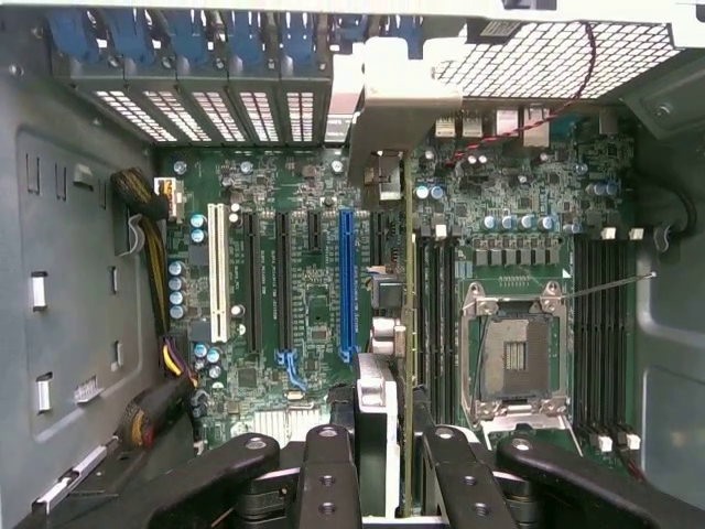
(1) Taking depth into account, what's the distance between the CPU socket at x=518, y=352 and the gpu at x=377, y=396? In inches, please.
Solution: 8.0 inches
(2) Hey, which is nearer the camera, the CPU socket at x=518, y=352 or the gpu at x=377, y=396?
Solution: the gpu
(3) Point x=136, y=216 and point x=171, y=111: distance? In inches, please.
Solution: 2.3 inches
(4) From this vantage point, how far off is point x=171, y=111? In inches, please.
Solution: 8.3 inches
